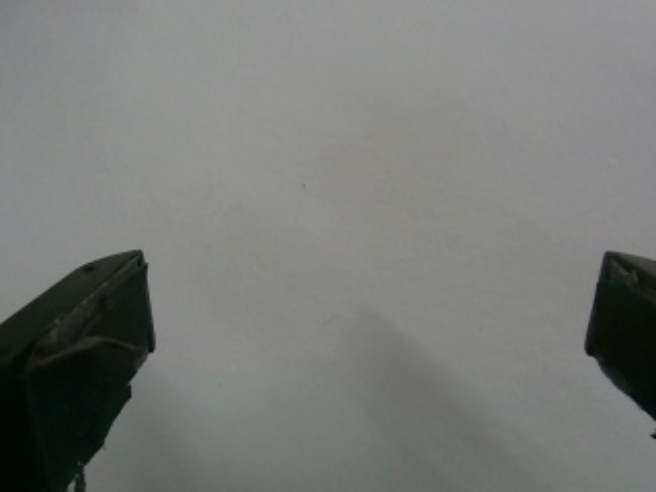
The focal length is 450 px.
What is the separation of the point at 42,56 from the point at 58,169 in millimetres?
74

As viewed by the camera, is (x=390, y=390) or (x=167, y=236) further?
(x=167, y=236)

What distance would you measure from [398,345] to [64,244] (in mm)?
135

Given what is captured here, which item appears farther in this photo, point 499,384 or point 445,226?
point 445,226

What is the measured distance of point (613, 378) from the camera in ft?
0.27

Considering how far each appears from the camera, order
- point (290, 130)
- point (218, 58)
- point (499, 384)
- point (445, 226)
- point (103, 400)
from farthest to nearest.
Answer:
point (218, 58)
point (290, 130)
point (445, 226)
point (499, 384)
point (103, 400)

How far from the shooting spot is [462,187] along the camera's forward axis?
0.587ft

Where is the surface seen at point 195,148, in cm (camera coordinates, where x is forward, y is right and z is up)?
(19.2, -5.7, 4.2)

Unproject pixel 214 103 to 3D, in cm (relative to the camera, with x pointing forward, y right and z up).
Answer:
(20.2, -5.2, 6.5)

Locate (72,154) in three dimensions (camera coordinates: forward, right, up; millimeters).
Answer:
(193, -111, 40)

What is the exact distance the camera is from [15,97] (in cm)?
20.8

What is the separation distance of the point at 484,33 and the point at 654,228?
0.385ft

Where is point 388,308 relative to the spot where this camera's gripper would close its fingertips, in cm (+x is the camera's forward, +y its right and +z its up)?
(4.7, 1.3, -1.6)

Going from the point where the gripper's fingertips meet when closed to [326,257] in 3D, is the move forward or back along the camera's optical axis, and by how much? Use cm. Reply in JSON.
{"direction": "forward", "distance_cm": 5.6}

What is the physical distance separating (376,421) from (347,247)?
0.06 m

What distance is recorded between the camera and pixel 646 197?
0.572 ft

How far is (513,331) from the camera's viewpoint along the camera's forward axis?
0.15 meters

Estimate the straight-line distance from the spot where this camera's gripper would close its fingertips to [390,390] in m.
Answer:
0.06

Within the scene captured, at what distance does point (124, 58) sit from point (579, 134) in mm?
213

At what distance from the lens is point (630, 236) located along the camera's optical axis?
0.17m

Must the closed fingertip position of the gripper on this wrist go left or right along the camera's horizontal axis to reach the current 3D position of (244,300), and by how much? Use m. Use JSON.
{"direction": "left", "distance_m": 0.038}

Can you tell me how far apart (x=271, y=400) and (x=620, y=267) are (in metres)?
0.11

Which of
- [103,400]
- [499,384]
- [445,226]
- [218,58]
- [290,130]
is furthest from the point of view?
[218,58]

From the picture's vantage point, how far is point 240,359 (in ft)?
0.50

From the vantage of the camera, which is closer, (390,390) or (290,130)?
(390,390)

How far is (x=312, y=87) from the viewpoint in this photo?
0.670ft

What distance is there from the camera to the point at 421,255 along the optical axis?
16.7 centimetres
